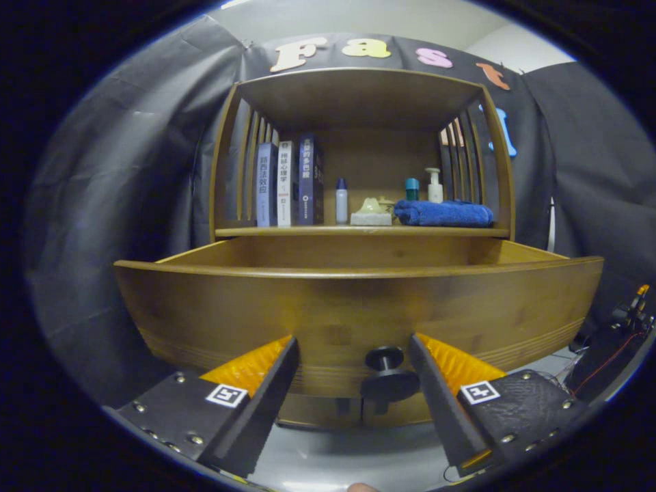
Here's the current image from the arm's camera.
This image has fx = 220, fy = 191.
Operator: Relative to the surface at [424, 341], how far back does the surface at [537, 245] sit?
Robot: Around 0.547 meters deeper.
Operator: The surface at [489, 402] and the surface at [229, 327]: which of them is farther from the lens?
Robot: It's the surface at [229, 327].
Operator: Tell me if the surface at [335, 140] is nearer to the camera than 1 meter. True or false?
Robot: True
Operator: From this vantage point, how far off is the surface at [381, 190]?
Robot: About 0.657 meters from the camera.
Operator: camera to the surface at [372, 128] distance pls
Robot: 0.631 meters.
